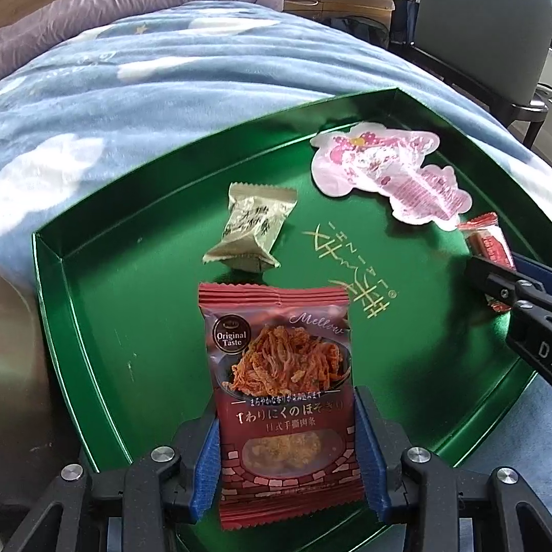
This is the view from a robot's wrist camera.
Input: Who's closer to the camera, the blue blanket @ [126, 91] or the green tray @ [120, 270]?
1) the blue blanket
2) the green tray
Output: 2) the green tray
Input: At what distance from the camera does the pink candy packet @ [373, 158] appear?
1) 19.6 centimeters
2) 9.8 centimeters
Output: 1) 19.6 centimeters
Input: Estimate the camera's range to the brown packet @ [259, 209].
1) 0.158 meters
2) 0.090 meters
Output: 1) 0.158 meters
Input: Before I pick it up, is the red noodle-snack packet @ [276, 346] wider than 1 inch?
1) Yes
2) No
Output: 1) Yes
